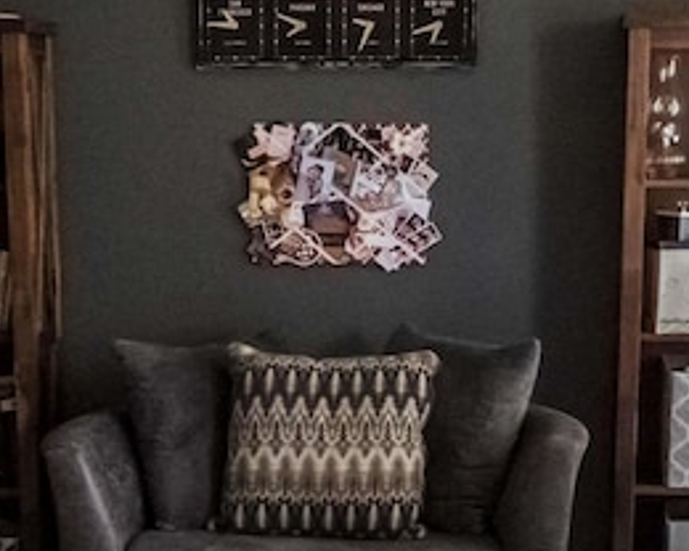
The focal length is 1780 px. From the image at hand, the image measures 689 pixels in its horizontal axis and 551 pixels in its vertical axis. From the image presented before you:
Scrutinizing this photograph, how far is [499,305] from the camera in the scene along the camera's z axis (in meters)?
4.95

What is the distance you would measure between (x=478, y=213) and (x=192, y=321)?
0.85 meters

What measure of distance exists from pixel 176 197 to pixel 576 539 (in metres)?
1.49

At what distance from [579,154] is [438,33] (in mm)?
507

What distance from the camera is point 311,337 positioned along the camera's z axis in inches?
196

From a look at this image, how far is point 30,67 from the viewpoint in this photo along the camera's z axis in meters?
4.68

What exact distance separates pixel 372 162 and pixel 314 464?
0.92 metres

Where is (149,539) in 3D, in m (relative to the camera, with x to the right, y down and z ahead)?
(-0.48, 0.65, 4.39)

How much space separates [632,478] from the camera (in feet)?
15.3

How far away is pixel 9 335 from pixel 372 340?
100cm

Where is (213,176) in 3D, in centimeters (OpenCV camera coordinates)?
(-36, -27, 495)

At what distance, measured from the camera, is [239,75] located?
492cm

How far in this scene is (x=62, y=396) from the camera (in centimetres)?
503

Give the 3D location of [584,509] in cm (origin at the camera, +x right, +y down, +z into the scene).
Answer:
(68, 67, 503)

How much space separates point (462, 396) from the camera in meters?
4.53

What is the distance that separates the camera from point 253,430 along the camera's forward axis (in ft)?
14.7

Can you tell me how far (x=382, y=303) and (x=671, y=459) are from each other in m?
0.90

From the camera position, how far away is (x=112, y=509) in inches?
169
